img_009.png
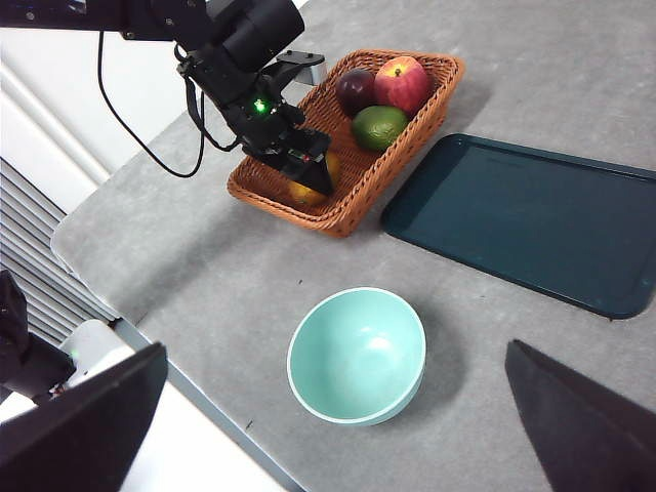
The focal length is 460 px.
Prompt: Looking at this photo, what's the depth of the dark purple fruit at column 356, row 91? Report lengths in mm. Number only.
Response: 594

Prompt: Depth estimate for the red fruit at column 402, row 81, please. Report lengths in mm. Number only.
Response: 551

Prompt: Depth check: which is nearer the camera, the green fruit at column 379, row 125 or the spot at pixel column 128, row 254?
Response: green fruit at column 379, row 125

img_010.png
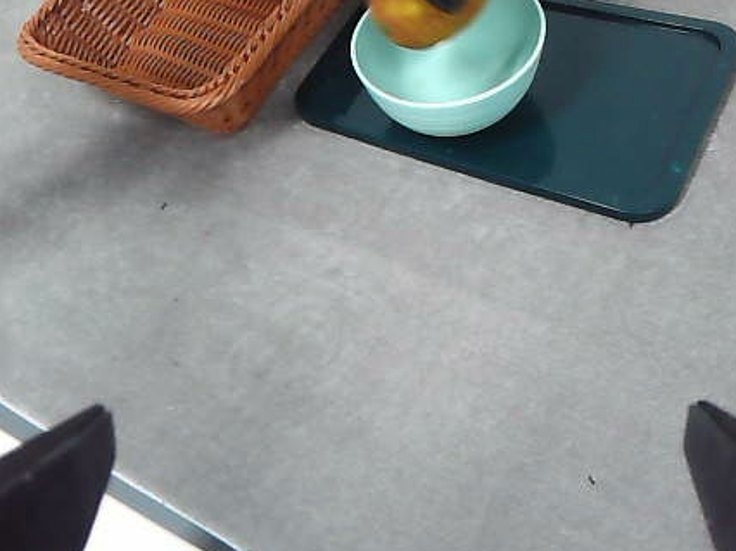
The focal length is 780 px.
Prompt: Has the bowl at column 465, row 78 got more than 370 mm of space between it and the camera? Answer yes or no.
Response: yes

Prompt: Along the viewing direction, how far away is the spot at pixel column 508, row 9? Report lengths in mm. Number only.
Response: 484

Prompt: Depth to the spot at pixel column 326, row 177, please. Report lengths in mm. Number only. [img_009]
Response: 528

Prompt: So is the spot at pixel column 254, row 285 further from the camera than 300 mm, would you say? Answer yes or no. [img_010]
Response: yes

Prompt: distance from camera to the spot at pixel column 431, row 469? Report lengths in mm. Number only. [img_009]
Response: 360

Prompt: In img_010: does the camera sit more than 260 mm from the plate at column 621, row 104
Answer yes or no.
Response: yes

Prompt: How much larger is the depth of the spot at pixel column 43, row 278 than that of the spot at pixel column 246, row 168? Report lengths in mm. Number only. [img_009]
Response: 865

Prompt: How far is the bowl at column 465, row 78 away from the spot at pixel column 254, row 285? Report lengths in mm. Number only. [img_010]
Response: 194

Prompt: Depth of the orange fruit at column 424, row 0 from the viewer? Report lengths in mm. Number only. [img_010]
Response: 430

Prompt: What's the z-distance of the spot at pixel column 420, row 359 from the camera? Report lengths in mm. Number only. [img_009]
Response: 367

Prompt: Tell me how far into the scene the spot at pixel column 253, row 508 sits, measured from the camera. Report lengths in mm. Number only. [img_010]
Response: 405

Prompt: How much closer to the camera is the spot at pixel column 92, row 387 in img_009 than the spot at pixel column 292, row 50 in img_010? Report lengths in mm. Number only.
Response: 456

